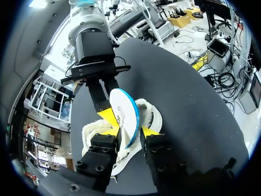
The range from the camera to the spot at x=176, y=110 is 6.0 in.
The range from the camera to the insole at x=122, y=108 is 4.1 in.
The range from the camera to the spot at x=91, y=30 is 4.4 in.
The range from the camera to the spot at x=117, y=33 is 33.7 in.
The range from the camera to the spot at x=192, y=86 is 5.7 in.
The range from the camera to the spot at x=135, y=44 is 13.5 in.
